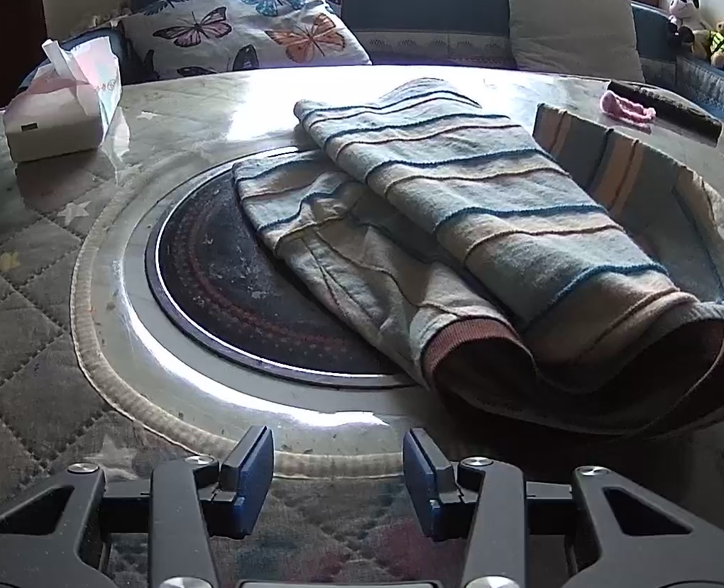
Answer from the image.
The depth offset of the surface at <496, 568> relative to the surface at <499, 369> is -13.4 cm.
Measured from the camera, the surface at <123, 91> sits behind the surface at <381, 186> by 22.8 cm.
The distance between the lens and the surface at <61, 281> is 25.3 cm.
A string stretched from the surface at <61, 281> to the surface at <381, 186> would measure 18.1 cm.
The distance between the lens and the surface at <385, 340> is 23.0 cm.
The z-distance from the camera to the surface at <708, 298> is 23.0 cm.
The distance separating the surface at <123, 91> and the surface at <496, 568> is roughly 58.2 cm.
